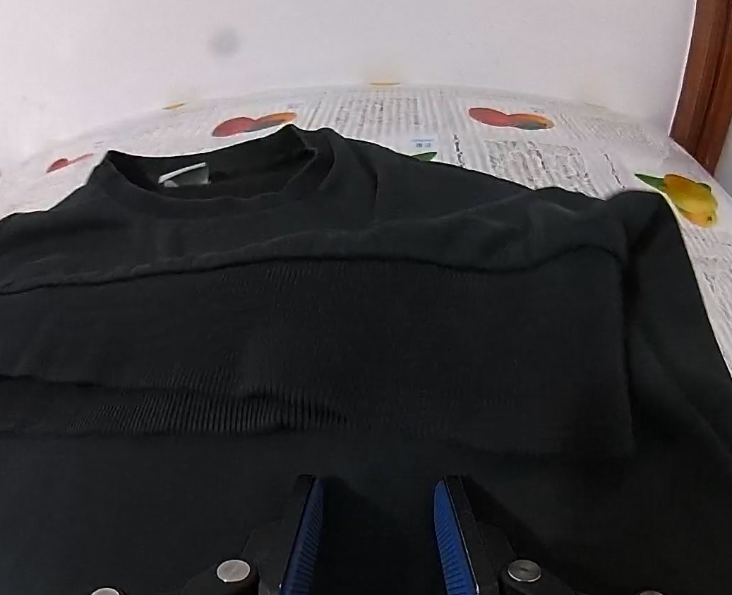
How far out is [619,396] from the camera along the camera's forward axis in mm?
124

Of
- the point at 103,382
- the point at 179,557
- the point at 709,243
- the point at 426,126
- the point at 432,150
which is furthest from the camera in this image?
the point at 426,126

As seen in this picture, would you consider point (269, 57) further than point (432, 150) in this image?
Yes

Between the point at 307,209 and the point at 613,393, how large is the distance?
0.603ft

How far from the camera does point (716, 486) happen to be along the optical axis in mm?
104

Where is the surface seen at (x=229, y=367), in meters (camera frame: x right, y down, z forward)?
(-0.047, 0.023, 0.141)

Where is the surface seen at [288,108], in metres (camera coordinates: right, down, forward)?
(-0.079, -0.198, 0.416)

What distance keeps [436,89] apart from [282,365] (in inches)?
16.20

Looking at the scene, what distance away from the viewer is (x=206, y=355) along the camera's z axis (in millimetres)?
145

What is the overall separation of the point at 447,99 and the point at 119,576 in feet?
1.515

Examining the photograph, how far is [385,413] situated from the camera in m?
0.133

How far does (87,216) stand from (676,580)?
37.5 cm

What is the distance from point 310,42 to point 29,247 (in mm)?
355

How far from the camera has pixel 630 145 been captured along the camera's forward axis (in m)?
0.351

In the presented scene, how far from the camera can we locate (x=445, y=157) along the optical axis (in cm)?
31.2

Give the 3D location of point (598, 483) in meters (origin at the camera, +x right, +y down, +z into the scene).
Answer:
(0.074, 0.056, 0.114)

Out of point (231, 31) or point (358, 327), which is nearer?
point (358, 327)

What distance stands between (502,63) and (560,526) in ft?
1.582

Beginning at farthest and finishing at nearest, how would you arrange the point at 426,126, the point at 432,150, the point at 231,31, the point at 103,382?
the point at 231,31
the point at 426,126
the point at 432,150
the point at 103,382

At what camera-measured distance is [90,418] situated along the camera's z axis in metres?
0.144

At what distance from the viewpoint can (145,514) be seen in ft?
0.390

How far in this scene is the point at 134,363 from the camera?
0.487 feet

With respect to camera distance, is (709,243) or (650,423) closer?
(650,423)
